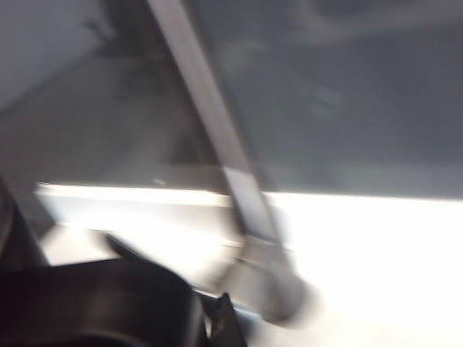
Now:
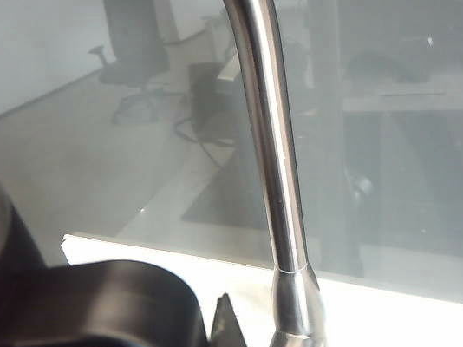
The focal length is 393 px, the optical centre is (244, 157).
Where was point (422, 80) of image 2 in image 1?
out of view
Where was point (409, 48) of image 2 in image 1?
out of view
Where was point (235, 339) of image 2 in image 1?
on the gripper
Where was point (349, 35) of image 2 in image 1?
out of view
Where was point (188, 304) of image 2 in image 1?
on the gripper
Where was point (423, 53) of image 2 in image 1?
out of view
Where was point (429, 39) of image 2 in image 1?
out of view
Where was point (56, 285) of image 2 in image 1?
on the gripper
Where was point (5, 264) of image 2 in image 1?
on the gripper
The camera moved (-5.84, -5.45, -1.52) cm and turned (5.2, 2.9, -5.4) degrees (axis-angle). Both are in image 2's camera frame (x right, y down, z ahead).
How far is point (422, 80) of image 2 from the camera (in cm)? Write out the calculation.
Same point in image 1: out of view, so can't triangulate
Depth ~ 25.7 cm
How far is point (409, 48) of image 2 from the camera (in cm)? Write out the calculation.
Same point in image 1: out of view, so can't triangulate
Depth ~ 25.0 cm
